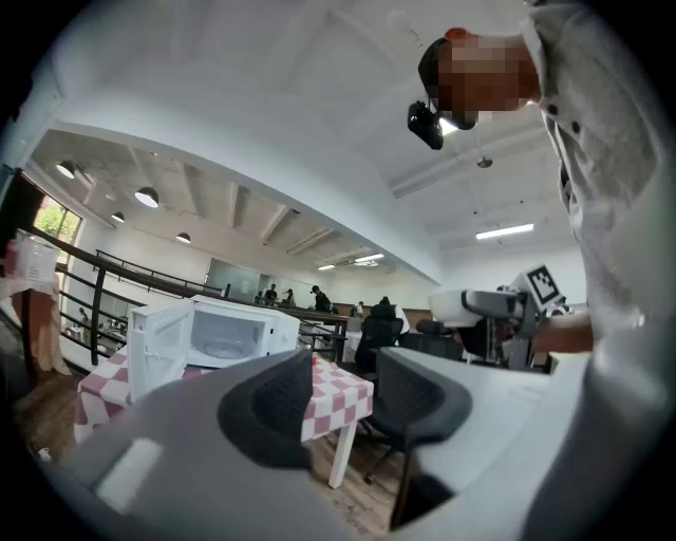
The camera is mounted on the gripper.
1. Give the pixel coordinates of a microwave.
[223, 333]
